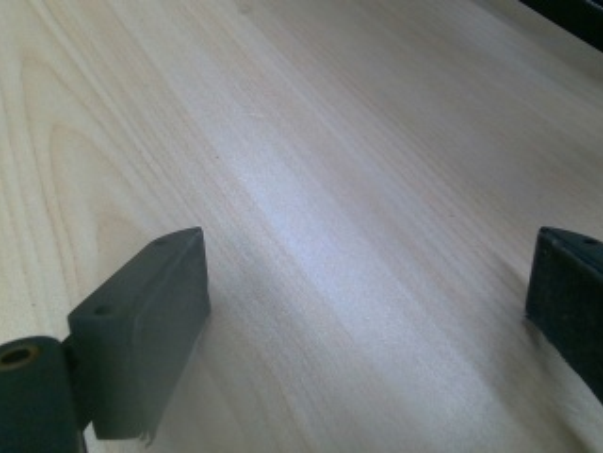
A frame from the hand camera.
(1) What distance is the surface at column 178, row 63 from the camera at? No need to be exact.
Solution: about 6 inches
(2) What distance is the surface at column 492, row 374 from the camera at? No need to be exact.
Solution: about 4 inches
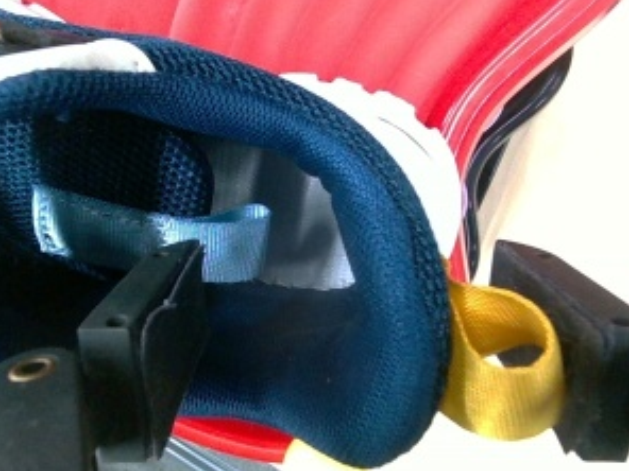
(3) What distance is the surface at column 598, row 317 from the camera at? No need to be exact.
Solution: about 3 inches
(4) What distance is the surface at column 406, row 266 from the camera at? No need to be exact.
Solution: about 3 inches
